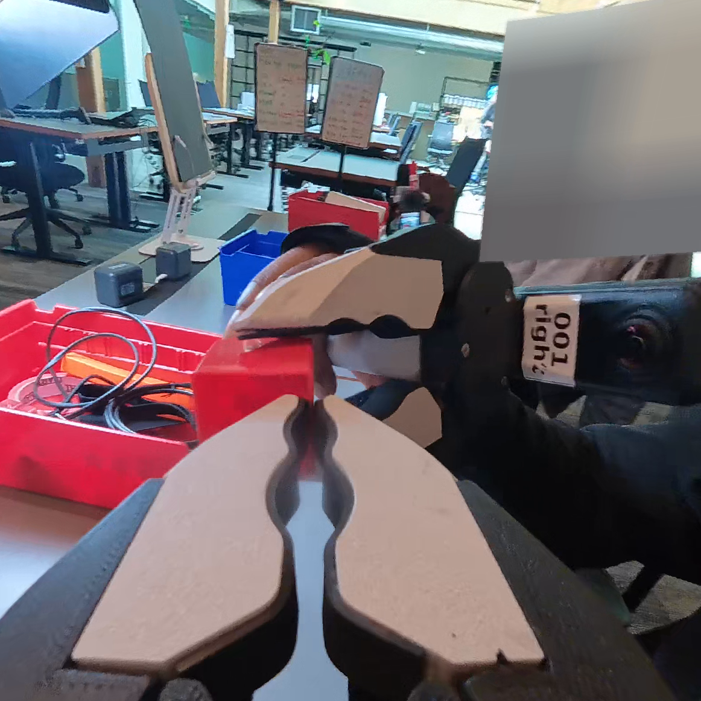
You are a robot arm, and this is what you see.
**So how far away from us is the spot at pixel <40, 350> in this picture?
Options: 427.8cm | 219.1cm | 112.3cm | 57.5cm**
57.5cm

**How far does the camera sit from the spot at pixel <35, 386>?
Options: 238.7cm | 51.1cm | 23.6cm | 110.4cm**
51.1cm

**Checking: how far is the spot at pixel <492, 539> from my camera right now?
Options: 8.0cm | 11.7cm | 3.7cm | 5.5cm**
8.0cm

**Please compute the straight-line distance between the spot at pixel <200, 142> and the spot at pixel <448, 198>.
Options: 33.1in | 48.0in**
33.1in

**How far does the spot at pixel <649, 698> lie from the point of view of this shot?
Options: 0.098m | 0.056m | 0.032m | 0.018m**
0.056m

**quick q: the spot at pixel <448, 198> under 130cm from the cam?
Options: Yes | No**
No

